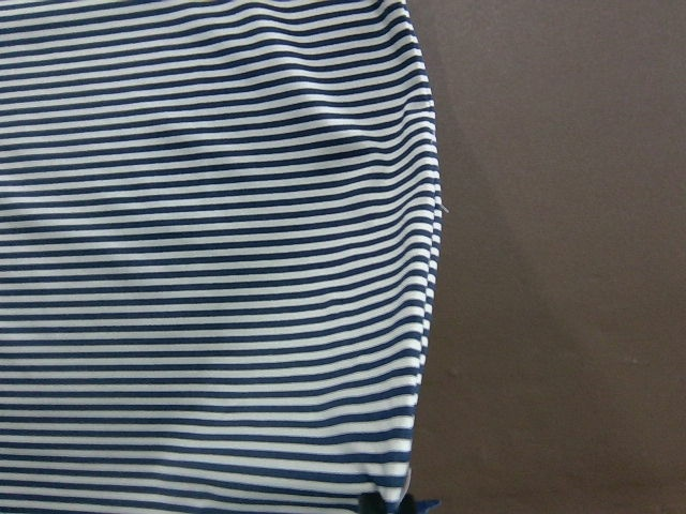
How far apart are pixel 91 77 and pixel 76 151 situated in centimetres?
3.9

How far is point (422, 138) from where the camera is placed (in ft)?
0.73

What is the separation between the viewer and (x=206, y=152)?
0.793 feet

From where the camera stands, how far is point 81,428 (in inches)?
8.82

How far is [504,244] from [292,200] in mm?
100

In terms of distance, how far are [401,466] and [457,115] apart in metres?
0.15

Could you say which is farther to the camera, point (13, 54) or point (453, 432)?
point (13, 54)

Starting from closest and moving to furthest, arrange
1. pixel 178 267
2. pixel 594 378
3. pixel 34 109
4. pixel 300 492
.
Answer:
pixel 300 492 → pixel 594 378 → pixel 178 267 → pixel 34 109

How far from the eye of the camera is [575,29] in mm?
227

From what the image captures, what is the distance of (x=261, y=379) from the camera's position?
0.22 meters

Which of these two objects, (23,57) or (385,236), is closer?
(385,236)

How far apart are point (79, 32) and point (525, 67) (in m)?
0.23

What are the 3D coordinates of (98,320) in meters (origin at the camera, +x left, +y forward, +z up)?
(0.117, 0.236, -0.031)

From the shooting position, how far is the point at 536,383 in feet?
0.71

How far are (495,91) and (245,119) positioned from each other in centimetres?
11.9

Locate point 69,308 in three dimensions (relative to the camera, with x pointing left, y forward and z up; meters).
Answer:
(0.132, 0.238, -0.026)

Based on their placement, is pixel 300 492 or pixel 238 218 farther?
pixel 238 218

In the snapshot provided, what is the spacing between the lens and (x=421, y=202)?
0.705ft

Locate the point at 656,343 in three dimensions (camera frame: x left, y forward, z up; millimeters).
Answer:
(-134, 213, -38)

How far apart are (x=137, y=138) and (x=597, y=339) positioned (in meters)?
0.23

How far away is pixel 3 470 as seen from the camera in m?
0.22

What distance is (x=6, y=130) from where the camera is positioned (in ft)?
0.84

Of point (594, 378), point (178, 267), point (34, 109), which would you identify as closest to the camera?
point (594, 378)
